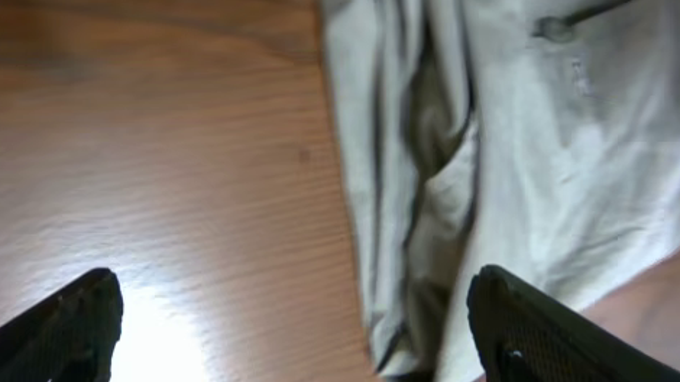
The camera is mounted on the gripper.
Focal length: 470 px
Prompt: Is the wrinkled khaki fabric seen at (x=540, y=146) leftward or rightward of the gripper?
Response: The side of the gripper that the wrinkled khaki fabric seen at (x=540, y=146) is on is the right.

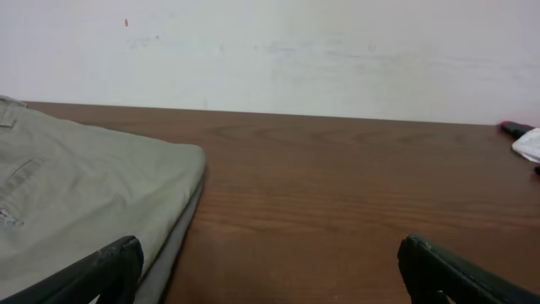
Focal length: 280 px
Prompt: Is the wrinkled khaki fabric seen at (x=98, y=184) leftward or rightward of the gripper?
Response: The side of the gripper that the wrinkled khaki fabric seen at (x=98, y=184) is on is the left.

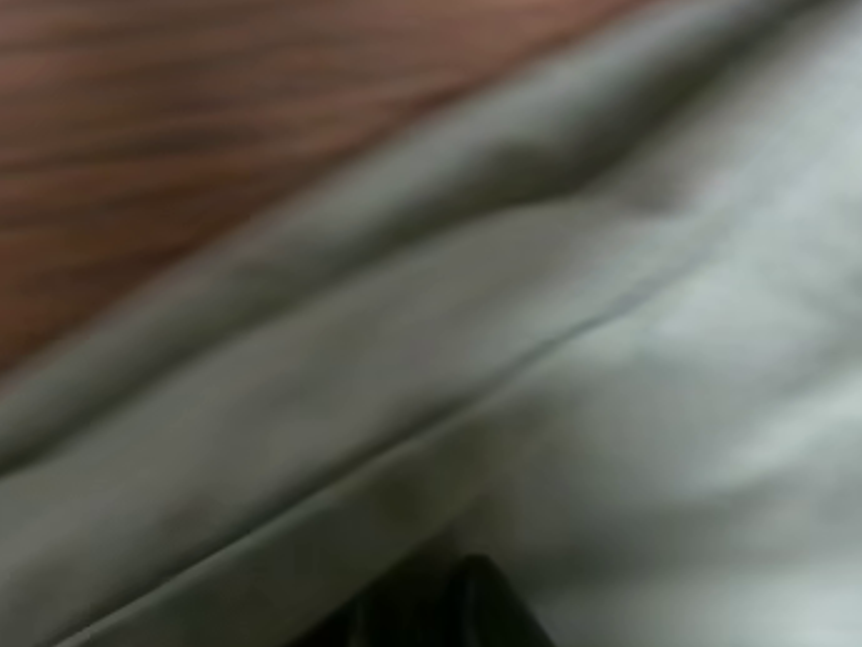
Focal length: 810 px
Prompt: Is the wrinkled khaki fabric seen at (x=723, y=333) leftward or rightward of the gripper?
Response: The side of the gripper that the wrinkled khaki fabric seen at (x=723, y=333) is on is the right.

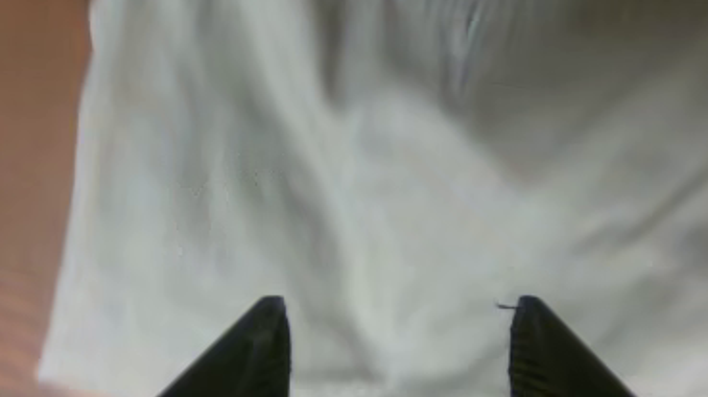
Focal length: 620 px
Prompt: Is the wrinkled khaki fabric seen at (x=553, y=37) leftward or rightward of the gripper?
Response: The side of the gripper that the wrinkled khaki fabric seen at (x=553, y=37) is on is the right.

